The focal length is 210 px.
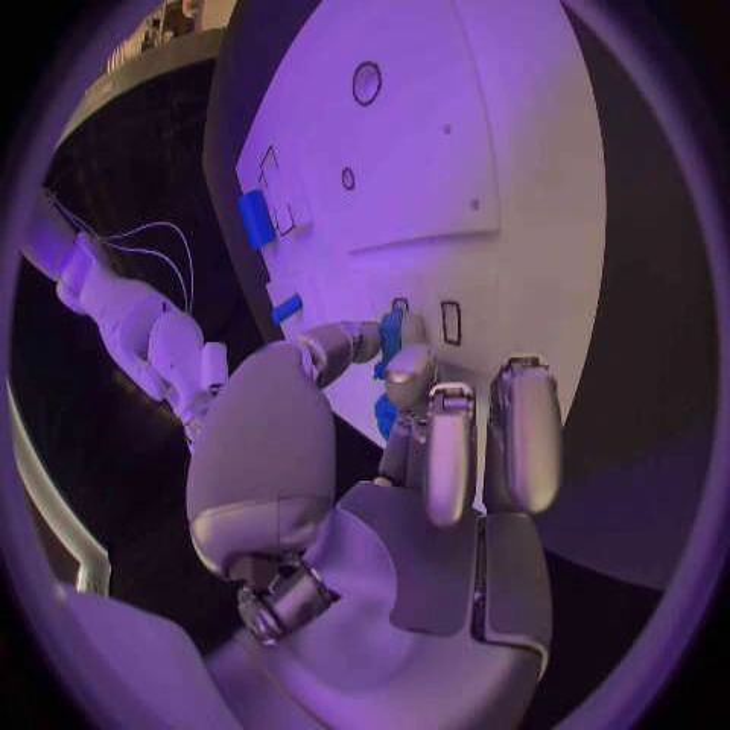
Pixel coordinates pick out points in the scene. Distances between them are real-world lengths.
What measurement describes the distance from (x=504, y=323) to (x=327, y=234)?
0.144 metres

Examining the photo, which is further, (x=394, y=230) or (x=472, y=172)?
(x=394, y=230)

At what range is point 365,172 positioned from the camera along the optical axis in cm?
10.7

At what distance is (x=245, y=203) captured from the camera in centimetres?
19.2

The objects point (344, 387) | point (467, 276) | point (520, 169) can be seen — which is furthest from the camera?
point (344, 387)

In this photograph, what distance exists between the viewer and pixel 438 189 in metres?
0.085

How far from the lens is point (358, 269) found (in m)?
0.158

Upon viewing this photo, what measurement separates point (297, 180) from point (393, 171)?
0.334 feet

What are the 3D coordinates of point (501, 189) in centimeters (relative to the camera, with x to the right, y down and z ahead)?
(6.1, -6.5, 7.0)

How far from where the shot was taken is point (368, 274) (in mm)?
153

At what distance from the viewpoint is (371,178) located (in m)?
0.106

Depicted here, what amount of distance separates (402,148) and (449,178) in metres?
0.030

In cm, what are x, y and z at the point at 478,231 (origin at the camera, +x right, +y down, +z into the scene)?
(5.5, -5.3, 8.7)

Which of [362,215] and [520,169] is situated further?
[362,215]

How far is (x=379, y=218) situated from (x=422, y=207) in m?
0.031

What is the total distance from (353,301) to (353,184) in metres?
0.081

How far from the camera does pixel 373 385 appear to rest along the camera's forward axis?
0.777 feet

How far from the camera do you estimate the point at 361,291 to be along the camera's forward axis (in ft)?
0.548

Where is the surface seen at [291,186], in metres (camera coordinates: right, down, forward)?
(-0.067, -0.124, 0.148)

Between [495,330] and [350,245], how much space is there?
11.0 cm

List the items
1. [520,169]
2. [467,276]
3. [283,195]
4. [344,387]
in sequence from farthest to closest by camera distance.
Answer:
1. [344,387]
2. [283,195]
3. [467,276]
4. [520,169]

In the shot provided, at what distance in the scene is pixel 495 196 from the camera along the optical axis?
0.238ft

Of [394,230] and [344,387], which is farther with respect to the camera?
[344,387]
